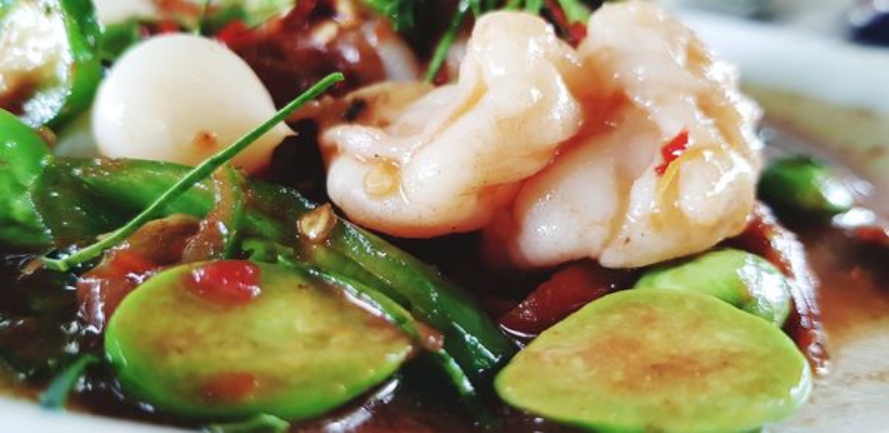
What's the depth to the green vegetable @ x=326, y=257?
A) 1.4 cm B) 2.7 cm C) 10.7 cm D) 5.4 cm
C) 10.7 cm
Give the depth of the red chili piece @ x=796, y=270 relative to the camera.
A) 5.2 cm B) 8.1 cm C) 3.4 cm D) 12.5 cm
D) 12.5 cm
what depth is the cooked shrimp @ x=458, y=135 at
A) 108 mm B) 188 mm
A) 108 mm
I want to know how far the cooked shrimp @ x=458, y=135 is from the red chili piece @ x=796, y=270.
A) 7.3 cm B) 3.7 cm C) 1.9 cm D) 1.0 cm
B) 3.7 cm
